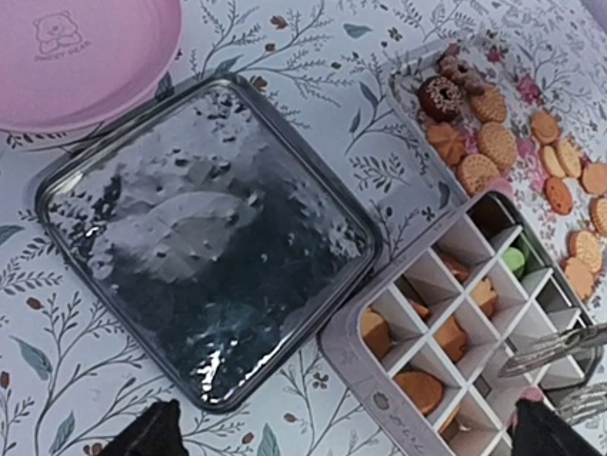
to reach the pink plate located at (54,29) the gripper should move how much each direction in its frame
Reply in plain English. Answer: 222 mm to the left, 59 mm up and 267 mm forward in the gripper frame.
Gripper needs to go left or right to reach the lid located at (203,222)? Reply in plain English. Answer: Easy: left.
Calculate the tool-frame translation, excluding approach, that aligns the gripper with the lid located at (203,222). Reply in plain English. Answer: Aligning the claw with the lid located at (203,222) in the gripper's frame takes 96 mm to the left and 71 mm down.
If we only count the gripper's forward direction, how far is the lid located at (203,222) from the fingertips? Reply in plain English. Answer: Looks like 209 mm.
